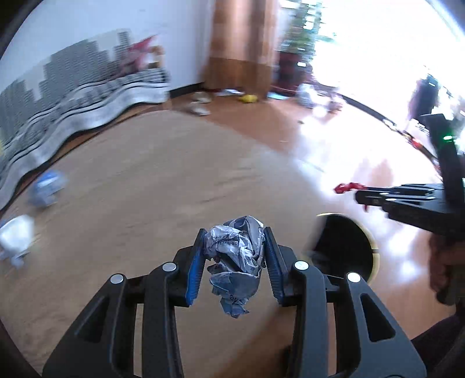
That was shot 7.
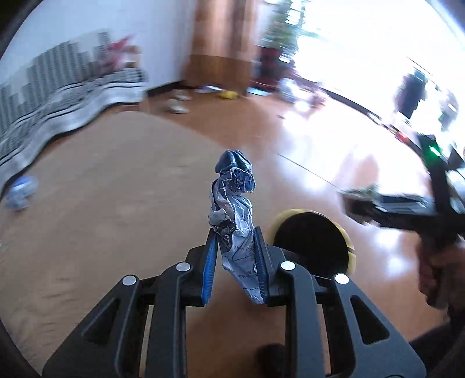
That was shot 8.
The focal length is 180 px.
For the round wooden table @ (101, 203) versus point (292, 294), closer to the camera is point (292, 294).
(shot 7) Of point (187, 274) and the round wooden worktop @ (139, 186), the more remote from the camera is the round wooden worktop @ (139, 186).
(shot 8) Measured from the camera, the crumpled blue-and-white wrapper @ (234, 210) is 0.11 m away.
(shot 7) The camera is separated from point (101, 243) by 0.18 m.
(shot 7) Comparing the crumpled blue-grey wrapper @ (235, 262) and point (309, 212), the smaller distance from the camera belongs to the crumpled blue-grey wrapper @ (235, 262).
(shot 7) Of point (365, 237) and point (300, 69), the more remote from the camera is point (300, 69).
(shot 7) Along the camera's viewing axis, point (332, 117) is 1.70 m out.
